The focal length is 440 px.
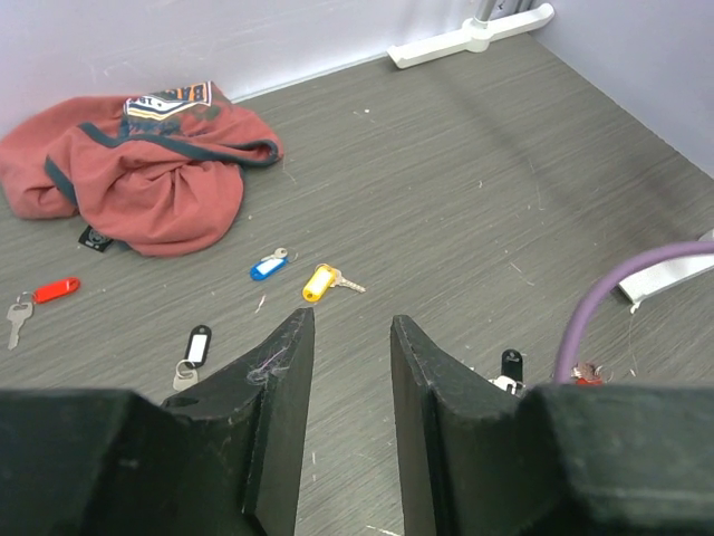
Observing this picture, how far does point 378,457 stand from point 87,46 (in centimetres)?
57.7

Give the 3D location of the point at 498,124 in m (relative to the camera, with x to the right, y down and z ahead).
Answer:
(0.219, -0.226, 0.675)

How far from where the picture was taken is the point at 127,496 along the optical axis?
0.037 metres

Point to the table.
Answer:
(468,189)

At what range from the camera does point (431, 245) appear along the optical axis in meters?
0.548

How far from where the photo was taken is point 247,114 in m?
0.621

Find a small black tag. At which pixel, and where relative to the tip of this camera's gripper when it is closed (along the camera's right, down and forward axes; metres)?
(94,237), offset (-0.311, -0.056, 0.366)

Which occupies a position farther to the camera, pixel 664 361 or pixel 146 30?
pixel 146 30

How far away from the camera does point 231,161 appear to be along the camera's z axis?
55.8cm

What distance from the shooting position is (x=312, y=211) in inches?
22.13

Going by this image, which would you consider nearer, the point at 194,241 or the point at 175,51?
the point at 194,241

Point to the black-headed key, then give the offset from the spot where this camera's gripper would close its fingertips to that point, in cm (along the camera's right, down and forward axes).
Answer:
(196, 346), offset (-16.6, 6.3, 30.6)

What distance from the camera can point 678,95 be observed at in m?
0.694

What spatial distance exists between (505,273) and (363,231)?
18.3 cm

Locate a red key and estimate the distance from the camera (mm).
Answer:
(50, 293), 475 mm

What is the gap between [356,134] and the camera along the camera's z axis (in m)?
0.641

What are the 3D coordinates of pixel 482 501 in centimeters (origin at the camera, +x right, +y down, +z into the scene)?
(1.6, 2.9, 5.4)

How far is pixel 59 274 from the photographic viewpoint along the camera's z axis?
49.1cm

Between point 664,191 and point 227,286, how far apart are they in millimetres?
622

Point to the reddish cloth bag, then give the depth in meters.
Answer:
[146, 179], 0.493 meters

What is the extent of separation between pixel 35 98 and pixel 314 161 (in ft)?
1.154
